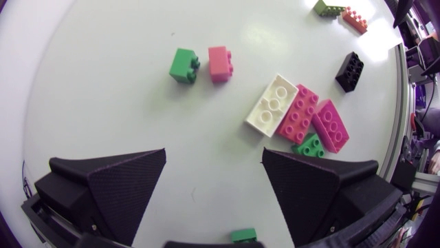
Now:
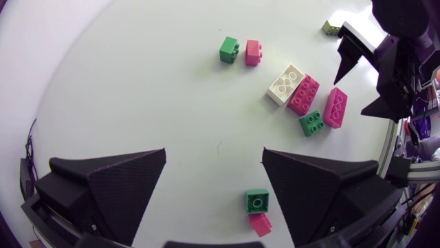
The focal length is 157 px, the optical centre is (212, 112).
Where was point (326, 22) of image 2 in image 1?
[320, 1]
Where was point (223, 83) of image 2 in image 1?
[185, 115]
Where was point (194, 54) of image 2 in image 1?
[144, 76]
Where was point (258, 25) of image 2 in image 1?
[225, 16]
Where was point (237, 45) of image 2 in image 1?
[195, 59]
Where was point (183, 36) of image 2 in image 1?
[128, 53]
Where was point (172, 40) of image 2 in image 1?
[117, 61]
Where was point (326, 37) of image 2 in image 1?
[320, 20]
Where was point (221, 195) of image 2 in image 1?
[207, 236]
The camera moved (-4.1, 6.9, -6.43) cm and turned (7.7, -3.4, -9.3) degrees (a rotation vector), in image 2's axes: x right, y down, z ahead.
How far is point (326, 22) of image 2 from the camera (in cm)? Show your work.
Same point in image 1: (320, 1)
Lens distortion: too large to triangulate
Depth ≈ 23.1 cm
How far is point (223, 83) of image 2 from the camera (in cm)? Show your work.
Same point in image 1: (185, 115)
Lens distortion: small
Without the rotation = (185, 115) rotated by (-7.7, 3.4, 9.3) degrees = (192, 132)
Disparity in y = 132 - 83 = 49 px
Pixels from centre = 132 - 112 = 20 px
Depth = (focal length * move down - pixels from centre * move ahead) / disparity = (157 * 6.9 - 20 * (-6.43)) / 49 = (1083.3 - (-128.6)) / 49 = 1211.9 / 49 = 24.7 cm
